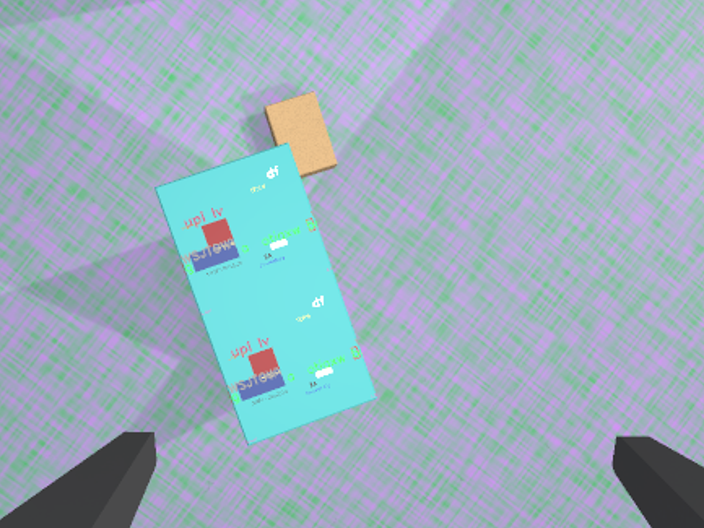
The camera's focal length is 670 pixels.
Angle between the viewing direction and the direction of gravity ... 9 degrees
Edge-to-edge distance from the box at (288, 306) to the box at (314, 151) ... 15 millimetres
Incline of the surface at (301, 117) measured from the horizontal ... 0 degrees
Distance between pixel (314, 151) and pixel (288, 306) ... 205 millimetres
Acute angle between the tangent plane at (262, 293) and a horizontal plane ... 0 degrees
